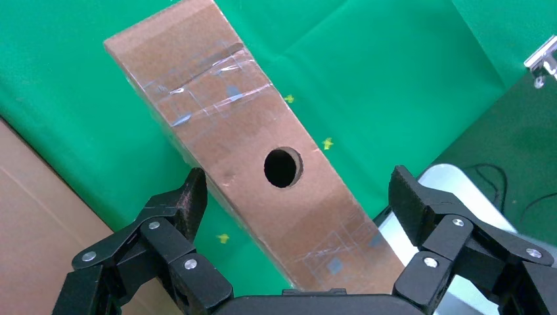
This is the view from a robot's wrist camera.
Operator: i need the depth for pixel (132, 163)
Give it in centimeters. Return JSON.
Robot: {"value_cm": 33.3}
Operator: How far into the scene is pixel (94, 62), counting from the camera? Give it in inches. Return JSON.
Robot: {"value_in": 12.4}
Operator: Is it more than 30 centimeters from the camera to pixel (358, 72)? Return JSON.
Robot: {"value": true}
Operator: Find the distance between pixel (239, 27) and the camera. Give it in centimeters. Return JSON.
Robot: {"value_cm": 34.6}
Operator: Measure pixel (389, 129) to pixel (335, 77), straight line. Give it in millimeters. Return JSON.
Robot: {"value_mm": 103}
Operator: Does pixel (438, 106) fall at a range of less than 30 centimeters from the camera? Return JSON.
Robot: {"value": false}
